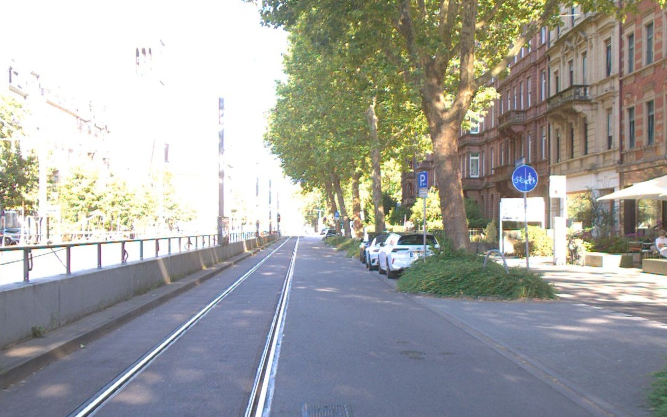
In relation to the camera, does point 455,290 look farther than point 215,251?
No

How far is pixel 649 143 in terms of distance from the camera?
130 ft

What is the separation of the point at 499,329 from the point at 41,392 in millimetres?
7261

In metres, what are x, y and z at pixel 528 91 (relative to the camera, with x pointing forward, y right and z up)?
(60.70, 13.99, 8.01)

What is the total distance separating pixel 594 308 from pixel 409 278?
7309 millimetres

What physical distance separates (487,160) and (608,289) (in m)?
55.8

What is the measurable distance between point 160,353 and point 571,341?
5.33 meters

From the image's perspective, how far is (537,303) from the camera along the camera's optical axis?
1653 cm

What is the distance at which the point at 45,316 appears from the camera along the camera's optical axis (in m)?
11.0

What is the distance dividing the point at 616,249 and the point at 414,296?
16.2 m

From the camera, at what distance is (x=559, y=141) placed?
174 ft

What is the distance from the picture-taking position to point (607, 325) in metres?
12.6

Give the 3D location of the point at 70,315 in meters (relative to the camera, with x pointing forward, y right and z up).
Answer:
(12.24, -3.84, -1.49)

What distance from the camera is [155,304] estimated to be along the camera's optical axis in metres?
16.4

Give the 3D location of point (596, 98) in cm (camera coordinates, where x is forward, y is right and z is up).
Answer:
(4622, 1432, 569)

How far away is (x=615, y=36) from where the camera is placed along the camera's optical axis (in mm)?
44063

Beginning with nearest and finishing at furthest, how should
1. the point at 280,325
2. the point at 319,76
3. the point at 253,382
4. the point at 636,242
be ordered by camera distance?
the point at 253,382 < the point at 280,325 < the point at 636,242 < the point at 319,76

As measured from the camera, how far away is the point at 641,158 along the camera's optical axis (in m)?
40.8

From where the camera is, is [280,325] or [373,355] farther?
[280,325]

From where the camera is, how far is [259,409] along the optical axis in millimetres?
7200

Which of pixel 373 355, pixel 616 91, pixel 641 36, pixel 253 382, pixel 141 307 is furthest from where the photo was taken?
pixel 616 91

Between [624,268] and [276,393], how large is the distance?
2031 centimetres

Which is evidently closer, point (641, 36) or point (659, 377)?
point (659, 377)
